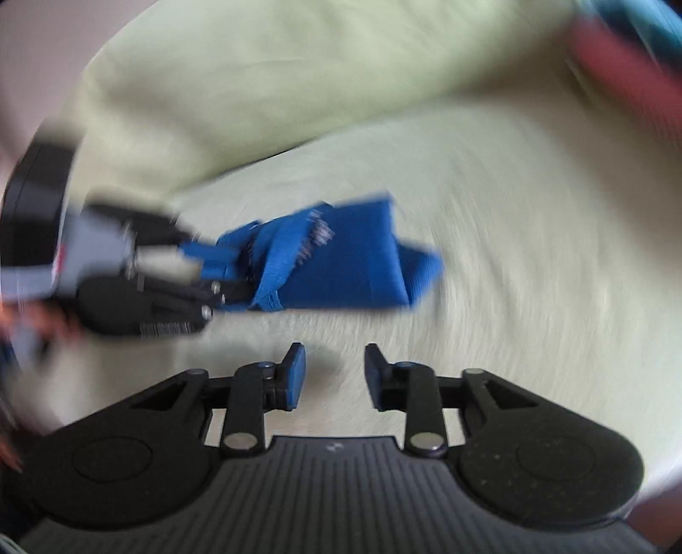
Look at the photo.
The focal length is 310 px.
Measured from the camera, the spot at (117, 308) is 14.8 cm away.
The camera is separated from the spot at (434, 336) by 17.2 cm.
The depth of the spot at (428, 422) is 6.2 cm.
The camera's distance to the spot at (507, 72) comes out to 39.9 cm.
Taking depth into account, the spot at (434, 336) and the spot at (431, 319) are 1.1 cm apart.
